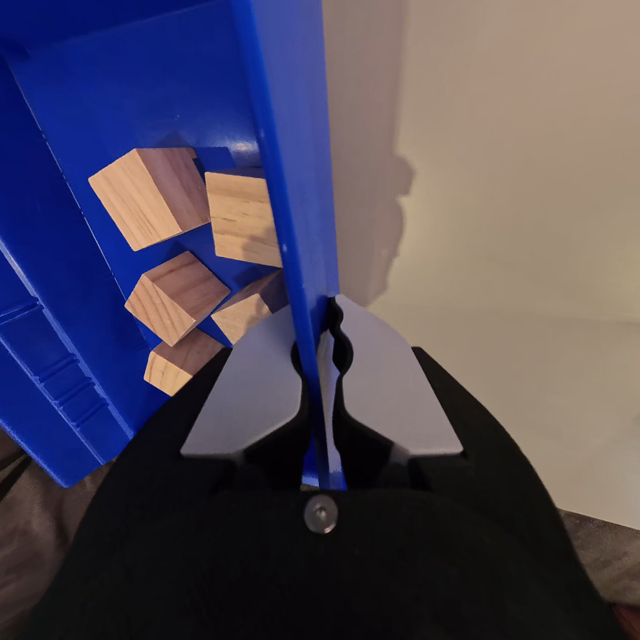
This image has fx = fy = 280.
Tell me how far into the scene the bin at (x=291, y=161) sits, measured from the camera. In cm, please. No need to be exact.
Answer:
Somewhere near 7 cm.
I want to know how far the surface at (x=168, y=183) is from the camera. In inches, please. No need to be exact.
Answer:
Maybe 6 in.
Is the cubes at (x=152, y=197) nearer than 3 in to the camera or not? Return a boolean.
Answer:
false
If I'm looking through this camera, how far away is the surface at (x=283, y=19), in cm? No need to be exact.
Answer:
7 cm or so.
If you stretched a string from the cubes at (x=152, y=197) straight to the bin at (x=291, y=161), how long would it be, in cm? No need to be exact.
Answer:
Roughly 10 cm.
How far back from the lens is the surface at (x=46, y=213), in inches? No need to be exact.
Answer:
Depth: 7 in.
